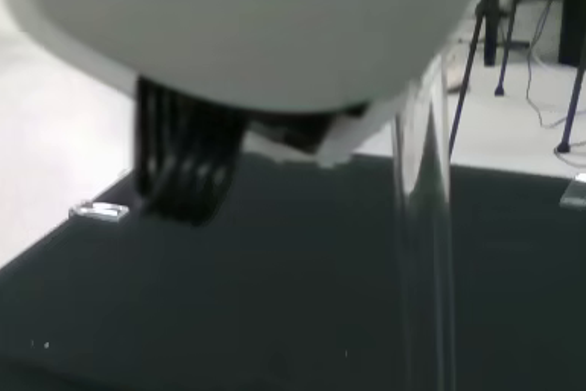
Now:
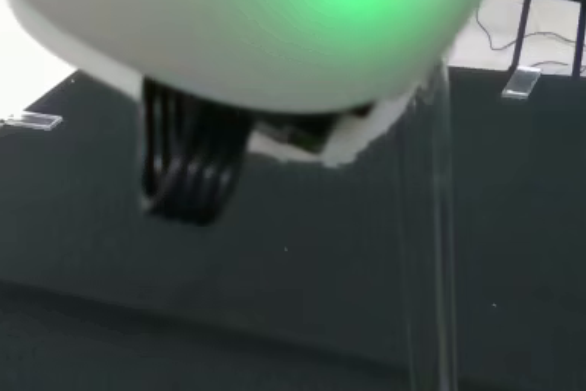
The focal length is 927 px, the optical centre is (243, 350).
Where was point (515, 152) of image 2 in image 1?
[573, 263]
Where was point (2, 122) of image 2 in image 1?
[72, 211]
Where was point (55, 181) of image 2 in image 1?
[122, 274]
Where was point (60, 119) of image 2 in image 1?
[126, 210]
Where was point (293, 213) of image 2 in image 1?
[352, 316]
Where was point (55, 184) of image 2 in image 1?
[122, 277]
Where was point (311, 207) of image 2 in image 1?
[370, 311]
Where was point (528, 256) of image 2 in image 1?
out of view
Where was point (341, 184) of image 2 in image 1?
[400, 288]
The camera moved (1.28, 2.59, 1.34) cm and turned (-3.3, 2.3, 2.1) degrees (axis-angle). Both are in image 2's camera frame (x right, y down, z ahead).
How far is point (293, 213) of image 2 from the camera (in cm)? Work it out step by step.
In image 1: (352, 316)
Lens distortion: small
With the camera's turn undone = (352, 316) rotated by (3.3, -2.3, -2.1) degrees = (312, 259)
Disparity in y = 259 - 213 = 46 px
Pixels from centre = 259 - 350 = -91 px
Depth = (focal length * move down - pixels from centre * move ahead) / disparity = (927 * 2.59 - (-91) * 1.34) / 46 = (2400.93 - (-121.94)) / 46 = 2522.87 / 46 = 54.8 cm
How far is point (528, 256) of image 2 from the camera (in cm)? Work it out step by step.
In image 1: out of view, so can't triangulate
Depth by eye ~ 49.4 cm
